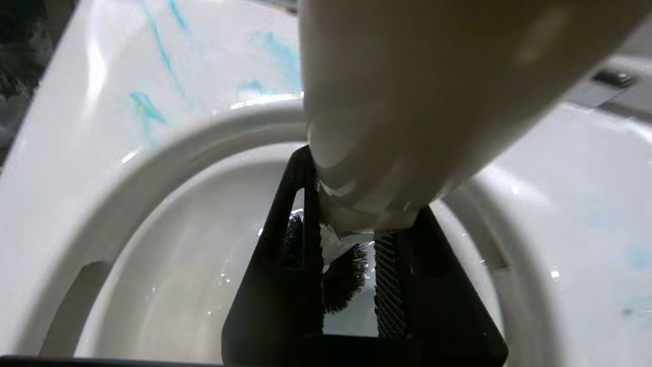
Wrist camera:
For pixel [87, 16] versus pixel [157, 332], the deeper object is pixel [157, 332].
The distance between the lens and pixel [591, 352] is 20.7 cm.
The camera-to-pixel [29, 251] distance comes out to 19.6 cm.
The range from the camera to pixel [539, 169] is 22.0 cm.
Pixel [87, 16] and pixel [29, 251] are 14.0 cm apart.
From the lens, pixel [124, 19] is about 21.8 cm away.
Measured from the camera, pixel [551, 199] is 21.8 cm away.
